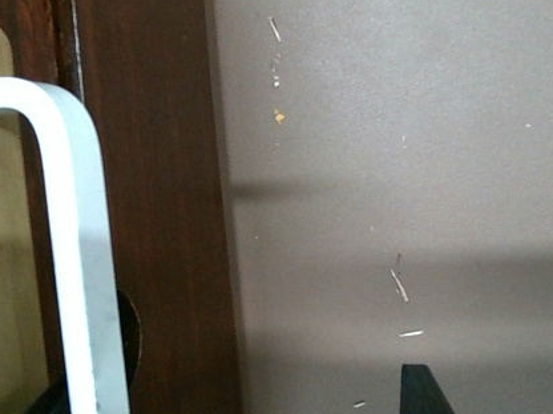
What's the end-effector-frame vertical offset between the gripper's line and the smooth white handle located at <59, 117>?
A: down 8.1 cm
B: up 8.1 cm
B: up 8.1 cm
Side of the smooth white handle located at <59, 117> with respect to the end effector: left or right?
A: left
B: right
A: left
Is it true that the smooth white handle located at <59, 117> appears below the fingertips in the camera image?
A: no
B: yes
A: no
